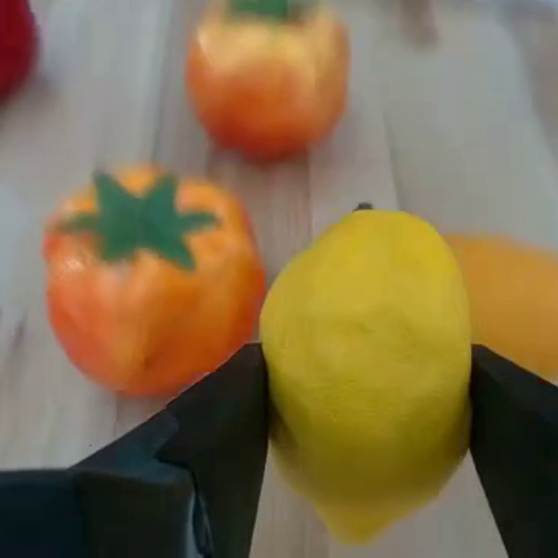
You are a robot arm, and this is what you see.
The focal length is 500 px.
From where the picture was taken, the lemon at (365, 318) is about 9 centimetres away.
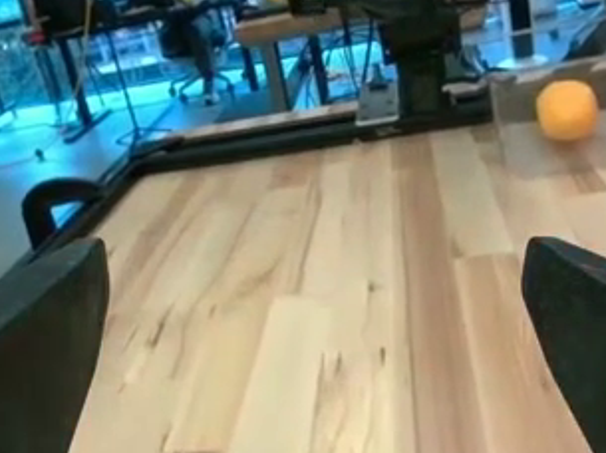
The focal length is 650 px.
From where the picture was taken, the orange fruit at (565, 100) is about 55 centimetres away.
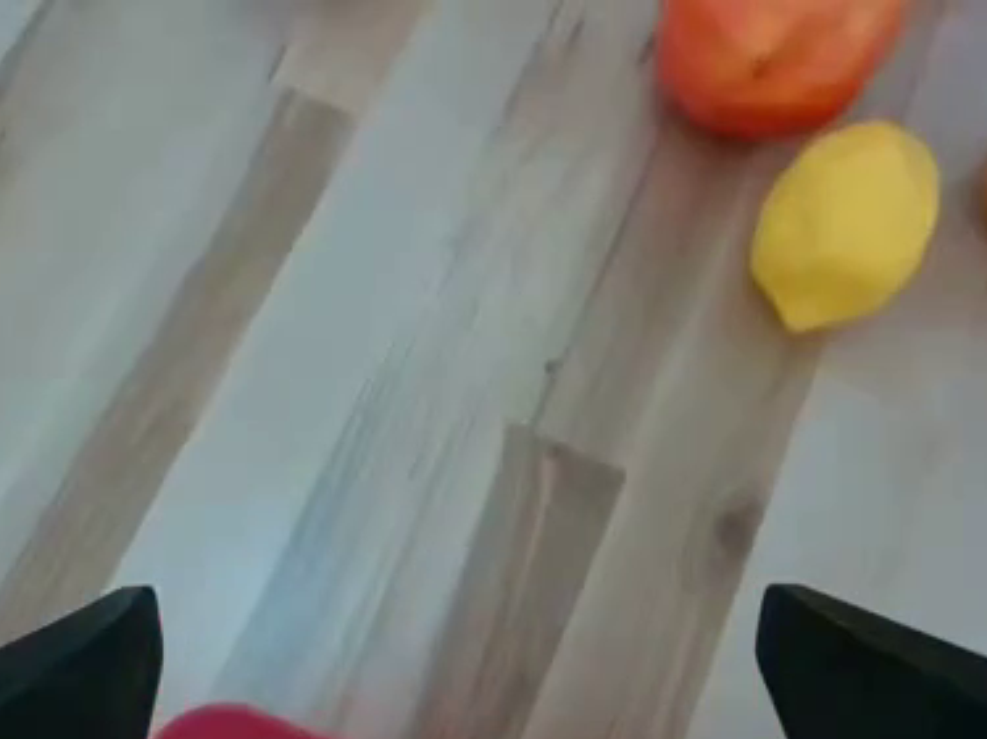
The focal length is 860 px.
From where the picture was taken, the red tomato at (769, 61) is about 26 centimetres away.
